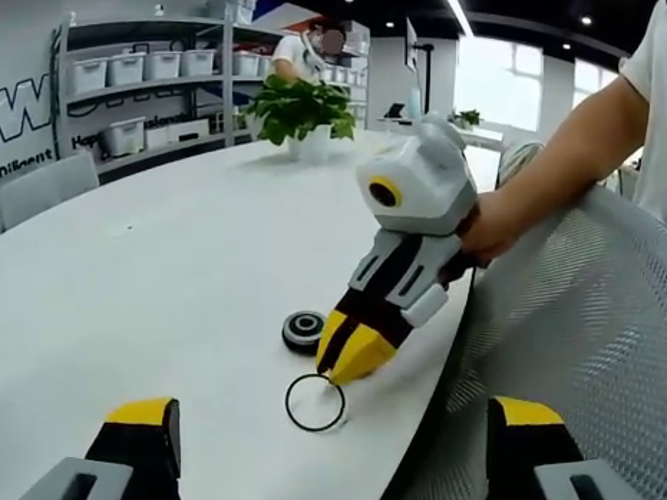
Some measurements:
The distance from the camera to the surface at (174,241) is 47.1 cm.
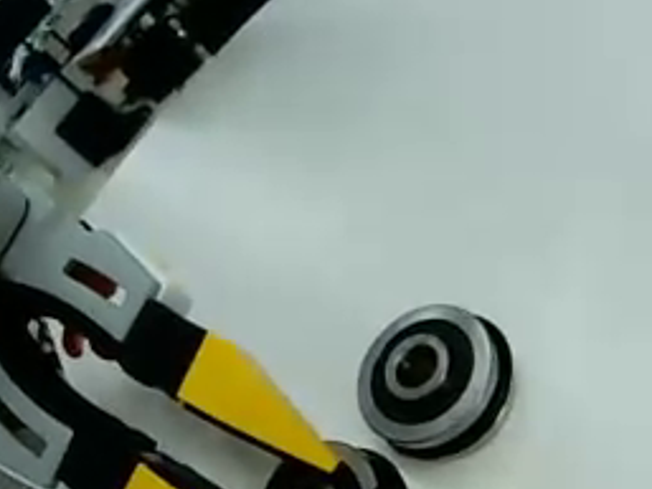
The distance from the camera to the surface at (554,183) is 17.4 cm.
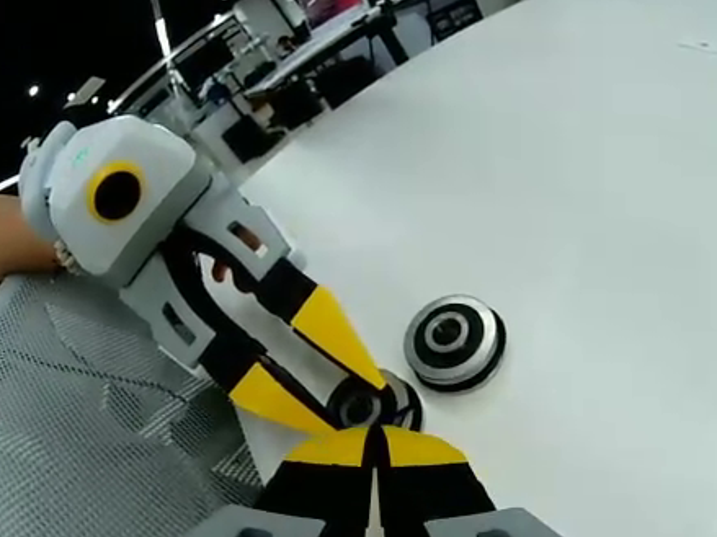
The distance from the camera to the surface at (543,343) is 13.4 cm.
